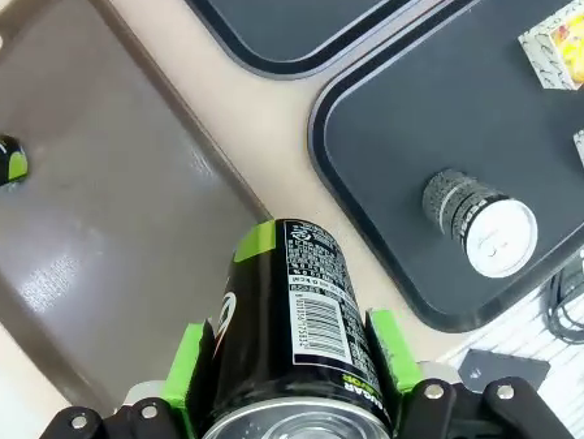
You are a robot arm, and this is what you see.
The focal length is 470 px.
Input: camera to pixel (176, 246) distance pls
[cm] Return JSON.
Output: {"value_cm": 40}
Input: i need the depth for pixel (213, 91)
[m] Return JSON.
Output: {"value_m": 0.37}
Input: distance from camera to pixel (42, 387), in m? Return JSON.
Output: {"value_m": 0.45}
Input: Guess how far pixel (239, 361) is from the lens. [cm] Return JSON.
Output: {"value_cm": 11}
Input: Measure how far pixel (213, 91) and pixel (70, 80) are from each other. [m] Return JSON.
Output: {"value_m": 0.13}
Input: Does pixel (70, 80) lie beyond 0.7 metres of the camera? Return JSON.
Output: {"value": false}
